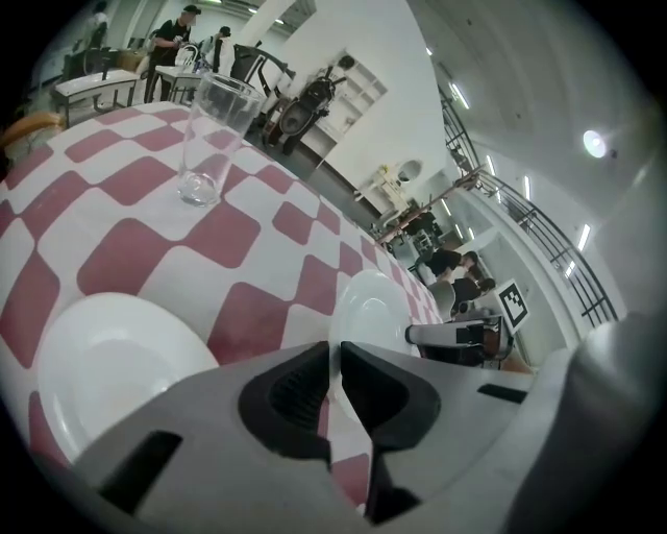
| point 316,220 or point 450,168 in front | Point 316,220. |
| closer to camera (point 266,285 vs point 297,148) | Point 266,285. |
| camera depth of point 462,339 | 14.6 centimetres. |
| farther item, point 287,175 vs point 200,213 | Point 287,175. |
| measured distance point 200,213 to point 287,175 | 22.2 centimetres. |
